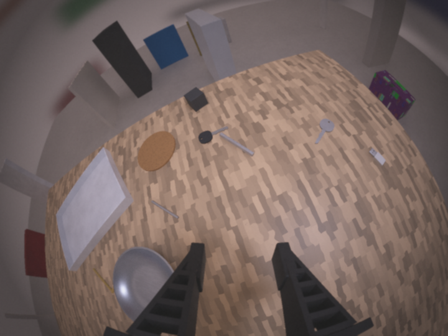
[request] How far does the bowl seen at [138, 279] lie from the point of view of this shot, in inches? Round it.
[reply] about 9 in
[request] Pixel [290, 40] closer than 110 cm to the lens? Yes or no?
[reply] no
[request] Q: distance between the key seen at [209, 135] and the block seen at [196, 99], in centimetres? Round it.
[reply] about 8 cm
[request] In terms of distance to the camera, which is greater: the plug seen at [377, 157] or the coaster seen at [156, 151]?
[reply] the coaster
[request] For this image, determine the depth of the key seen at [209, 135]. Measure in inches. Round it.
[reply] about 12 in
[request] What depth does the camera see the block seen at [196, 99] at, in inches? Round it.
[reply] about 13 in
